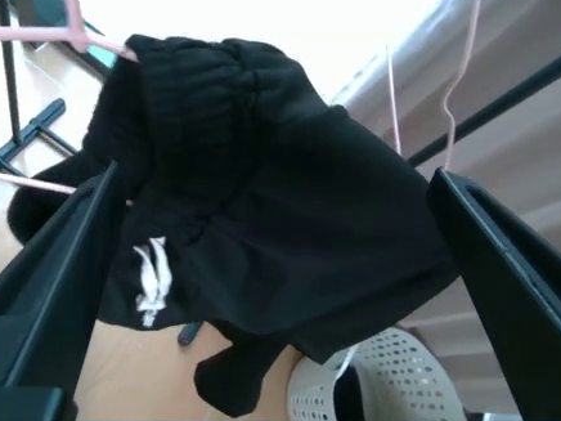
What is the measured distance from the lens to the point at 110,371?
109.2 centimetres

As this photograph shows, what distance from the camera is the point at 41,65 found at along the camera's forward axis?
1.29 meters

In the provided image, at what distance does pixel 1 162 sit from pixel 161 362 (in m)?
0.74

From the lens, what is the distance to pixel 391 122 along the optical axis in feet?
2.42

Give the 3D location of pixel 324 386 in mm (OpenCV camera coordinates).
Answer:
(110, 441, 1053)

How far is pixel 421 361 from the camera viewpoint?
4.000ft

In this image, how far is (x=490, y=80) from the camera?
0.64 meters

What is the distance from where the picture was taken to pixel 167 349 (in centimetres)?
118.6

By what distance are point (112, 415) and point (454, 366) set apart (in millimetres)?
941

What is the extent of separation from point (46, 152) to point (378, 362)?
1192 millimetres

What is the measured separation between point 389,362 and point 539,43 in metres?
0.97

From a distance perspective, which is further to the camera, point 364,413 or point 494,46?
point 364,413

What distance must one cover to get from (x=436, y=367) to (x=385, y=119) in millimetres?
784

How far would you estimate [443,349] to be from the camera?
3.829 ft

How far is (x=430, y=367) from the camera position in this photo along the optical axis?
1.20 metres

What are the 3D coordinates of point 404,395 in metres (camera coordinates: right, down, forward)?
(0.358, 0.538, 1.239)

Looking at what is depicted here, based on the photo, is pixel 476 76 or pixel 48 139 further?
pixel 48 139

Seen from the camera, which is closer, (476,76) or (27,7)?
(476,76)

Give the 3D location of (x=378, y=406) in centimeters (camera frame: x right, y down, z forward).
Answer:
(29.5, 59.1, 128.4)

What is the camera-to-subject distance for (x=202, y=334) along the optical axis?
1252 mm

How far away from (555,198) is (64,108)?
4.319 feet
